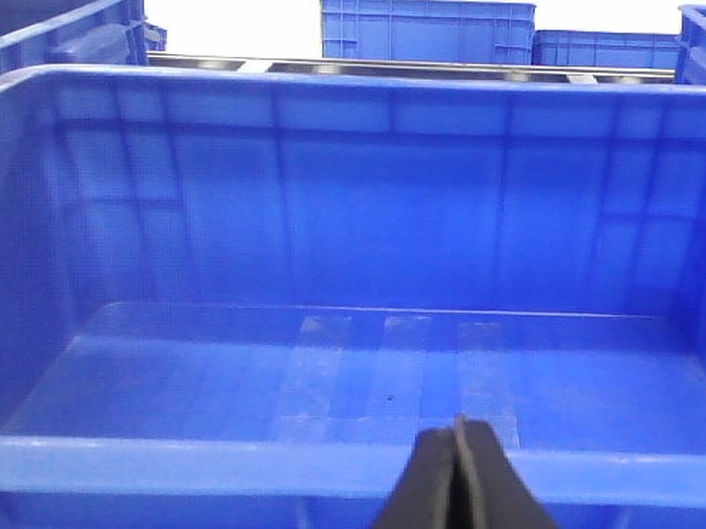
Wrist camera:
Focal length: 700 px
How far does the arm still need to advance before the fingertips are even with the box near (x=176, y=466) in cm?
4.5 centimeters

sideways move needed to align with the box near (x=176, y=466) in cm?
left by 6.6 centimeters

